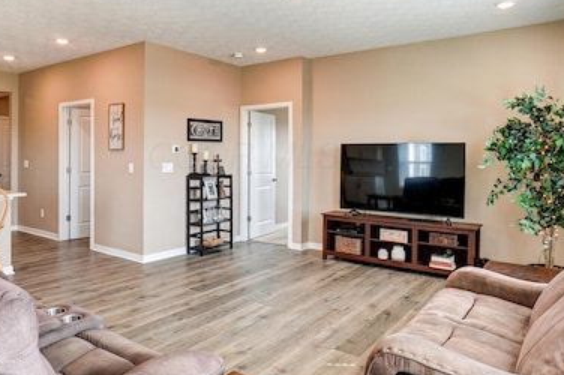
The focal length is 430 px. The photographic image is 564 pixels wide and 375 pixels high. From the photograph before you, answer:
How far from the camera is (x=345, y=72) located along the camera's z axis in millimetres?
5695

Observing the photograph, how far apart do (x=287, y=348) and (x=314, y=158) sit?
3383 millimetres

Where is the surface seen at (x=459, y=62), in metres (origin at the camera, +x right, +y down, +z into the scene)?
(1.99, -1.43, 4.94)

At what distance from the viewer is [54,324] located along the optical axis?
179 cm

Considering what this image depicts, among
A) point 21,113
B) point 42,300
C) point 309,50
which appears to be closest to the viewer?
point 42,300

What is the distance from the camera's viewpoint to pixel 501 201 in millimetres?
4805

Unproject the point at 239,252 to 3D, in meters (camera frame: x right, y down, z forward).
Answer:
(-0.60, 0.86, 5.77)

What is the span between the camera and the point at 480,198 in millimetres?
4930

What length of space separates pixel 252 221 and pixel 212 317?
11.1 ft

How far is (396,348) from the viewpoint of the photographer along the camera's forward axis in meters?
1.59

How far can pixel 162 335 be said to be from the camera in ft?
10.1

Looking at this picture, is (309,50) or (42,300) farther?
(309,50)

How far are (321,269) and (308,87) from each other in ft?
8.20

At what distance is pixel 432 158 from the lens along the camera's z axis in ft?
16.3

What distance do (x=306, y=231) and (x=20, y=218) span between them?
15.7 feet

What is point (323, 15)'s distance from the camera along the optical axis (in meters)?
4.09

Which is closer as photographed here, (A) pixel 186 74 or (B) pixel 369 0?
(B) pixel 369 0

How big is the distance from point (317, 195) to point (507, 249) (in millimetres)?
2297

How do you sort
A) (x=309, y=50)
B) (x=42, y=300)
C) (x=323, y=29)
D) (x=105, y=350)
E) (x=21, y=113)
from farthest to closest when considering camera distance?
(x=21, y=113) → (x=309, y=50) → (x=323, y=29) → (x=42, y=300) → (x=105, y=350)

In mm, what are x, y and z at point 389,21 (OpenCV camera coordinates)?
(1076, -1696, 4332)

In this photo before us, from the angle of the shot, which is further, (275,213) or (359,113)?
(275,213)

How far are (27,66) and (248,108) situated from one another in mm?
3484

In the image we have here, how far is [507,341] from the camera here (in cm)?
205
